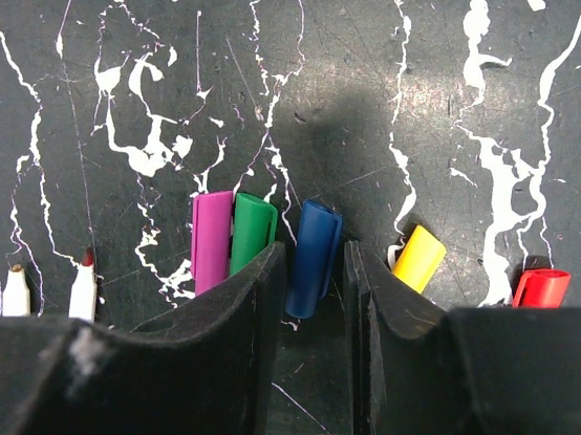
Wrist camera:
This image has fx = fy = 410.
to get centred horizontally in the frame, the red cap at (541, 288) needs to go left.
Relative to the gripper, the purple cap at (211, 238) is on the left.
In image coordinates, the gripper lies on the following side of the yellow cap at (417, 262): left.
